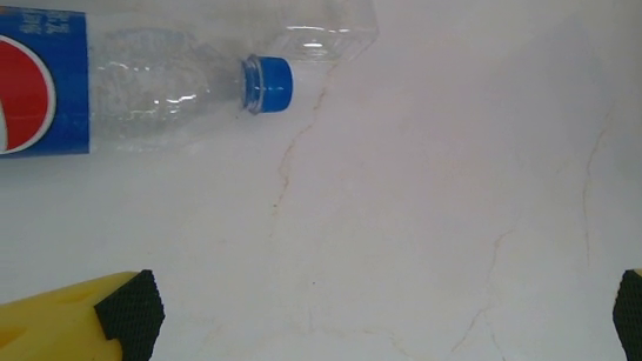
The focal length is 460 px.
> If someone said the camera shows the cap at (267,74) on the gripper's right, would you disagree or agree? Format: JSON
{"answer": "disagree"}
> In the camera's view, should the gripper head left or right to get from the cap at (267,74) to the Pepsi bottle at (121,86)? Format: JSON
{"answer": "left"}
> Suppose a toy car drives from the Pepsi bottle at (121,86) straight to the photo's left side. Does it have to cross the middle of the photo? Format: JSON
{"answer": "no"}
